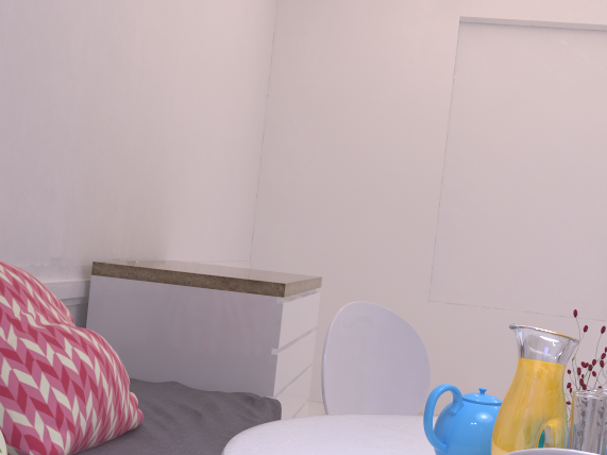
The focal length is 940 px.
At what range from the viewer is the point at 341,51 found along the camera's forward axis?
605cm

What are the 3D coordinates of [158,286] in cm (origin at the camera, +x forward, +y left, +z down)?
(307, 47, 19)

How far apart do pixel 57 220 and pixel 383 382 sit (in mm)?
1136

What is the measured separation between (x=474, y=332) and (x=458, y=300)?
0.83 ft

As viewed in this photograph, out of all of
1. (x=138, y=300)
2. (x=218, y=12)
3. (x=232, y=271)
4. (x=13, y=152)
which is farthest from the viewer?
(x=218, y=12)

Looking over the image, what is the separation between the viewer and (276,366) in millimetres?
3015

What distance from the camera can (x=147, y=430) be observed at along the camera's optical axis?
87.3 inches

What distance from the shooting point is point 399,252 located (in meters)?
5.96

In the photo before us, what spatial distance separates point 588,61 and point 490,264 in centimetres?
139

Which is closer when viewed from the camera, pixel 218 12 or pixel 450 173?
pixel 218 12

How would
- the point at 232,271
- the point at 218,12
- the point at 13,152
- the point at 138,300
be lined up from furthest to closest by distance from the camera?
the point at 218,12, the point at 232,271, the point at 138,300, the point at 13,152

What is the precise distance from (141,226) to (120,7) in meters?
0.90

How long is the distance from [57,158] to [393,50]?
3.54m

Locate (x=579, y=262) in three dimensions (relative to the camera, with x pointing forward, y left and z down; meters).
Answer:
(5.95, -1.71, 0.22)

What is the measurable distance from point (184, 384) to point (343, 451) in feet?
4.99

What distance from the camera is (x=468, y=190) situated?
19.9 feet

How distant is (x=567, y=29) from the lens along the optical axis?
6.01 metres

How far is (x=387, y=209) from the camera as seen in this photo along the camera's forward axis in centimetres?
598

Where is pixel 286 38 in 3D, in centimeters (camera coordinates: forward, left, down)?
(610, 11, -121)

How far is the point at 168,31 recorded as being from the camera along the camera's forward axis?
384 cm

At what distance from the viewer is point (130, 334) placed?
10.1 feet

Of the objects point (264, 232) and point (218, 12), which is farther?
point (264, 232)

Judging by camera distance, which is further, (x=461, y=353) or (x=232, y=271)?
(x=461, y=353)
